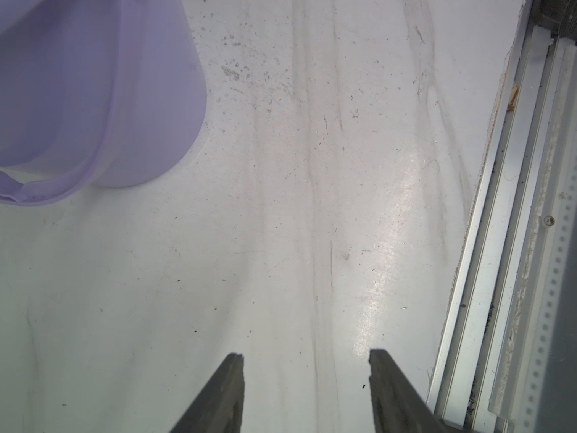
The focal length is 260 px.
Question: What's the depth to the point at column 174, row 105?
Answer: approximately 17.5cm

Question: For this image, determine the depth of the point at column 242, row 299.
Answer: approximately 23.2cm

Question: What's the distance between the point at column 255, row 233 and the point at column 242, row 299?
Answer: approximately 5.7cm

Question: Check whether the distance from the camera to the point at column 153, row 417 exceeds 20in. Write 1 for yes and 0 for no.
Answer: 0

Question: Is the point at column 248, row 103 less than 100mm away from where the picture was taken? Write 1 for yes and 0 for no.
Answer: 0

